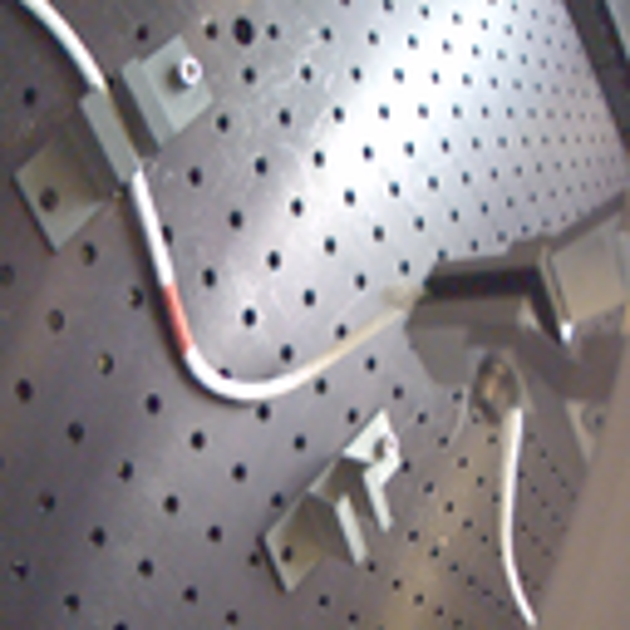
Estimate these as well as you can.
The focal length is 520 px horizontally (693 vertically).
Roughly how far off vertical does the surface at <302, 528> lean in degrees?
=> Approximately 88°.
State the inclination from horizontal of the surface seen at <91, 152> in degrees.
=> Approximately 78°.
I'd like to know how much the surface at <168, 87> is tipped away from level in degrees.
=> Approximately 0°.
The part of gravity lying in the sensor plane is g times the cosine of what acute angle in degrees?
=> Approximately 54°.
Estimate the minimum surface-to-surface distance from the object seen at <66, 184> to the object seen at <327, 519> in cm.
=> Approximately 13.4 cm.
